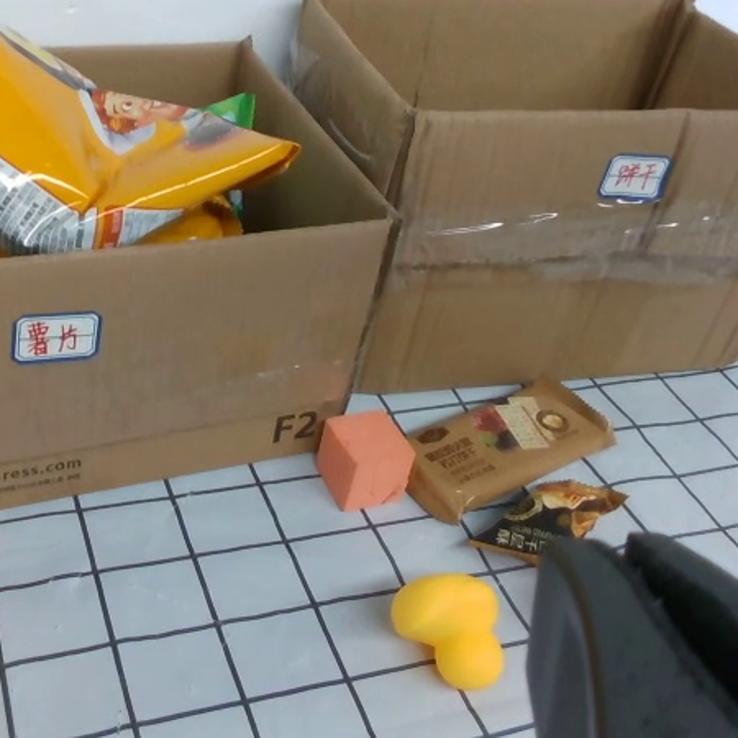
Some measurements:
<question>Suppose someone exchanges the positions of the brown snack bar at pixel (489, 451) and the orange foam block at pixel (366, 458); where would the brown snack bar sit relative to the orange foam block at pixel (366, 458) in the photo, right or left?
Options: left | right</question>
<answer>left</answer>
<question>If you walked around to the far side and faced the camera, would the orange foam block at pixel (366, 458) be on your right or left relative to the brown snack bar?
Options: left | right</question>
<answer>right</answer>
